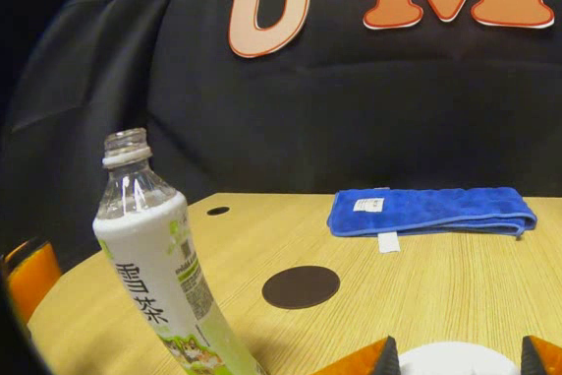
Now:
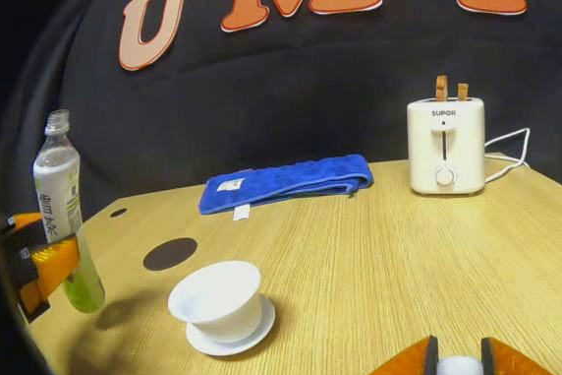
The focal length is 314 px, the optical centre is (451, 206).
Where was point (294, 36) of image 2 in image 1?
[450, 45]
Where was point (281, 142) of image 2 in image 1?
[428, 162]
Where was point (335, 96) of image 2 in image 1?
[497, 120]
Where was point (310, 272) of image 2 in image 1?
[516, 340]
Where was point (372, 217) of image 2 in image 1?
[557, 269]
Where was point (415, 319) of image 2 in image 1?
out of view
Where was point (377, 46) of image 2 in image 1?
[546, 70]
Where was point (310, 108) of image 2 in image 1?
[468, 130]
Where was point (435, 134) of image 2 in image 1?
out of view
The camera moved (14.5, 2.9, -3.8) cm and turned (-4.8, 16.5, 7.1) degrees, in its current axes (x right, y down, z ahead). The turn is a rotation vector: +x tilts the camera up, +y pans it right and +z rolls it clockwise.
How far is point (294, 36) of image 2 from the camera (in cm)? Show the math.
In image 1: (450, 45)
Lens distortion: too large to triangulate
Estimated depth ≈ 51.6 cm
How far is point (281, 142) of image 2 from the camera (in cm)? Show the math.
In image 1: (428, 162)
Lens distortion: too large to triangulate
Estimated depth ≈ 62.6 cm
